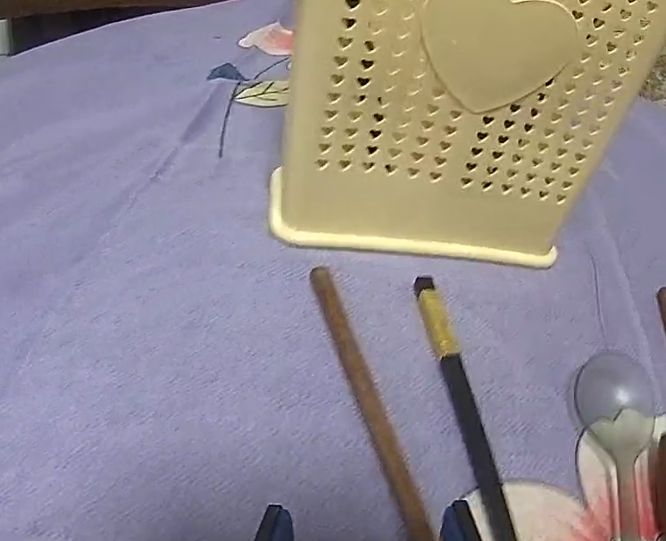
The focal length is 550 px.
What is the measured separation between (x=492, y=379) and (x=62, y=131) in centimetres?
25.8

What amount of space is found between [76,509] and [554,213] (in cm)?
21.3

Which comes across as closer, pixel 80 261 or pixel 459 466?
pixel 459 466

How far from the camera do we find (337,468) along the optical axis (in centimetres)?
15.1

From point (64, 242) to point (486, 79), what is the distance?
17.4cm

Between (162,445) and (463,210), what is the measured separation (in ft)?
0.484

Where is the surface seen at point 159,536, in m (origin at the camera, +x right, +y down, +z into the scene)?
(-0.047, 0.068, 0.127)

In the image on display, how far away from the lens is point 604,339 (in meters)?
0.213

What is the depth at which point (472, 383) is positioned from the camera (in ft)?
0.600

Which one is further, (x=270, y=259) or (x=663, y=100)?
(x=663, y=100)

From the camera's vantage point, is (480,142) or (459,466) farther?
(480,142)

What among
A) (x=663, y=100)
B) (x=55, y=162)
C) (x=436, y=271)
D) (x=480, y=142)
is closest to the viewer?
(x=480, y=142)

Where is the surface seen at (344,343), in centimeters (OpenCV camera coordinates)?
(0.4, 2.4, 18.4)

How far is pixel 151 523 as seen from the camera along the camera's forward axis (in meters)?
0.129

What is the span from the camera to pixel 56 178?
24.3cm

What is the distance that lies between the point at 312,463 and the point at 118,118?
23.6 centimetres

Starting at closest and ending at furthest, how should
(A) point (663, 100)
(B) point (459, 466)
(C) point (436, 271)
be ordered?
1. (B) point (459, 466)
2. (C) point (436, 271)
3. (A) point (663, 100)

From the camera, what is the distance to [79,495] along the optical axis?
131mm

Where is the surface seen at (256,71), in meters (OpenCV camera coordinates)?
(-0.054, -0.141, 0.367)

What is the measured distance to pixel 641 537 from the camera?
0.142 meters

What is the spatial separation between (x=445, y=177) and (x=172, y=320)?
116 mm

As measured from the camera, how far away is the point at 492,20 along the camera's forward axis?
0.540ft

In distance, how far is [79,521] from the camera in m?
0.125
